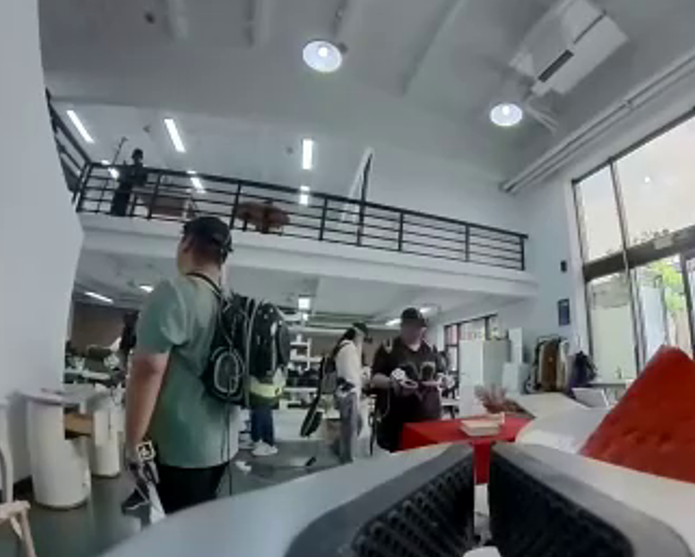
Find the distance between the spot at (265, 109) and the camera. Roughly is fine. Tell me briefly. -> Looks like 5.9 m.
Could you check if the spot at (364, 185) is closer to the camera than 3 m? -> no
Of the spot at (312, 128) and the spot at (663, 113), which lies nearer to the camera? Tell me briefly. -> the spot at (663, 113)
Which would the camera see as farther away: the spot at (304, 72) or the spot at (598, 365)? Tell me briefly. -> It's the spot at (304, 72).
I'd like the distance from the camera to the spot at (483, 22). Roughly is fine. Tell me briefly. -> The camera is 4.0 m from the spot at (483, 22).
